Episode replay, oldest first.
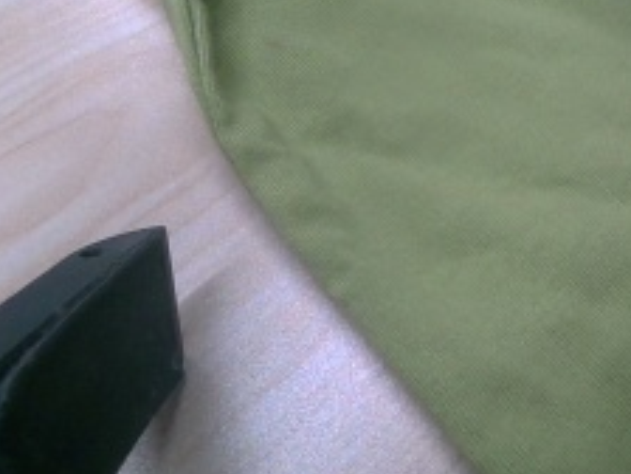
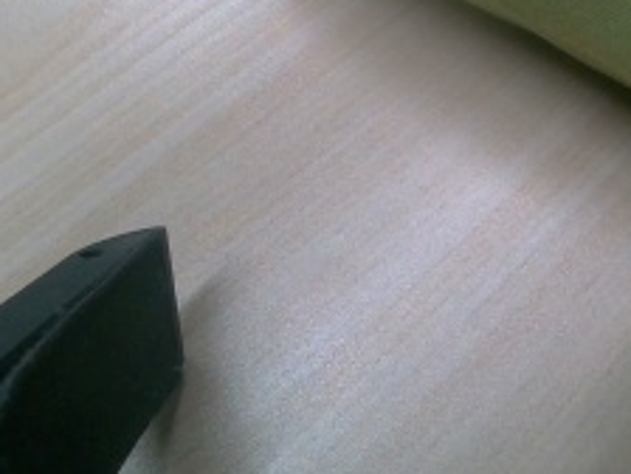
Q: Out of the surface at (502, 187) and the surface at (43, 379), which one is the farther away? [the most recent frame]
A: the surface at (502, 187)
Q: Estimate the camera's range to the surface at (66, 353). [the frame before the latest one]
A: 6.7 cm
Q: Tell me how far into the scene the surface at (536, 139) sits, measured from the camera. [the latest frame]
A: 10.9 cm
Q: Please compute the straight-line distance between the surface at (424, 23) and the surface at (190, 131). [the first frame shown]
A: 5.2 cm
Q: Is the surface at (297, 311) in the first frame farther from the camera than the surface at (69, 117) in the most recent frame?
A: no
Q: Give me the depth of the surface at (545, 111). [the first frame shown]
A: 11.1 cm
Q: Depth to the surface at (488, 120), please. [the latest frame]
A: 11.2 cm
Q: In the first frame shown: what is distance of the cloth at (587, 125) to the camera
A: 10.9 cm
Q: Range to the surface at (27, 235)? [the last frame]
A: 11.5 cm
